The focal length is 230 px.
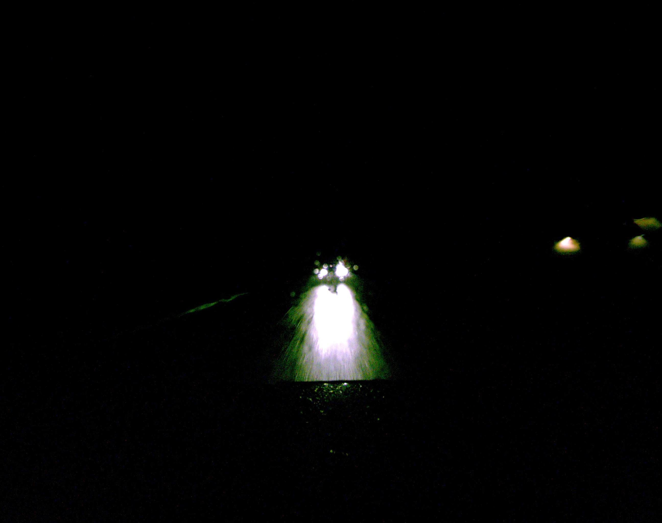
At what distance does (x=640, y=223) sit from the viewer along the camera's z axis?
211 feet

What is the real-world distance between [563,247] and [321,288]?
5833cm

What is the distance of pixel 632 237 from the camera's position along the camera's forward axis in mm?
47356

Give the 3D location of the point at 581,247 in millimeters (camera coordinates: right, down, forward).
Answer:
(51085, -3464, 47657)

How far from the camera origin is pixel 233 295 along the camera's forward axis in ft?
39.2

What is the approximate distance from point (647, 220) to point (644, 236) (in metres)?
27.8

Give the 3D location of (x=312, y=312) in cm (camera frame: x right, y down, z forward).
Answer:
(-68, 164, 790)

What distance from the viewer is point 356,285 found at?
1624 cm

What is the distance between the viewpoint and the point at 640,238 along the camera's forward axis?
47.3 m

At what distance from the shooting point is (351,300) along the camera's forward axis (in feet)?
33.3

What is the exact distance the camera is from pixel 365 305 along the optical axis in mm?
8861

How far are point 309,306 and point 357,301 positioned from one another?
2047 mm

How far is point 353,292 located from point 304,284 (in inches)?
264

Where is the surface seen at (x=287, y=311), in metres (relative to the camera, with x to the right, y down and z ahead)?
(-1.58, 1.66, 8.12)

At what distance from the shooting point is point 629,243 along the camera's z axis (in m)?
47.4

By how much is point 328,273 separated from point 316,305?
954 centimetres

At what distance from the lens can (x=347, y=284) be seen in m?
17.0
